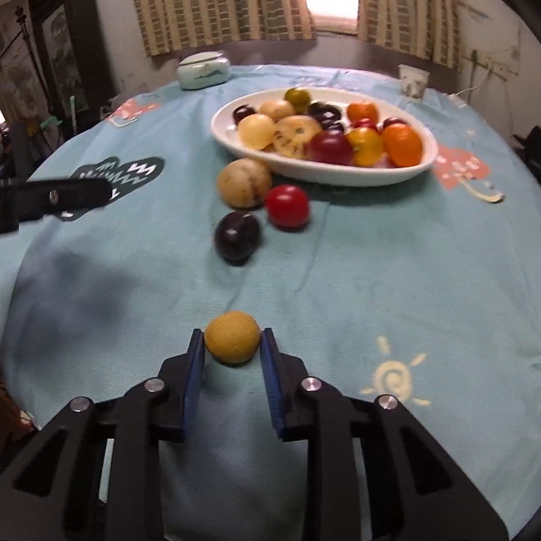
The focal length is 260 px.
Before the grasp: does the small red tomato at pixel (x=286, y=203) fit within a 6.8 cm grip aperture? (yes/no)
yes
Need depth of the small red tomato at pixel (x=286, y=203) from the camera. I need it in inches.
about 6.4 in
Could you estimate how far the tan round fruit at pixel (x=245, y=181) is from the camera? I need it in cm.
about 17.9 cm
